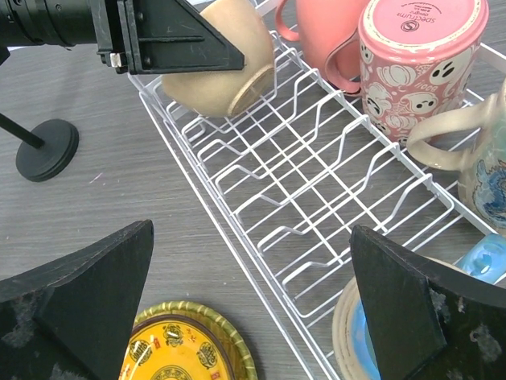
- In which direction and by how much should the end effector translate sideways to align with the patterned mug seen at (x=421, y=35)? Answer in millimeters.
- 116 mm to the right
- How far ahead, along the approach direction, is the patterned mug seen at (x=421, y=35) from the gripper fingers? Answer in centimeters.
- 15.3 cm
